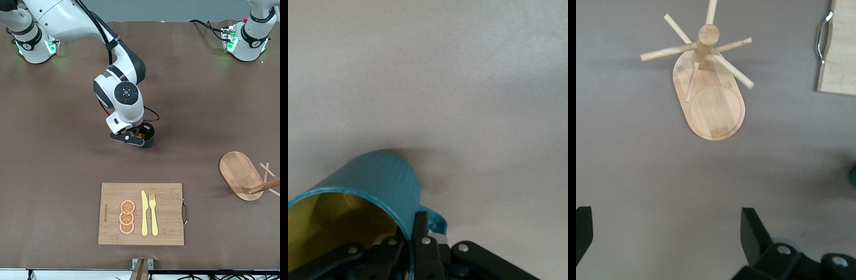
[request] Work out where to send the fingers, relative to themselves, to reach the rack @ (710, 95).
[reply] 7.4 centimetres to the right, then 9.7 centimetres up, then 42.4 centimetres forward
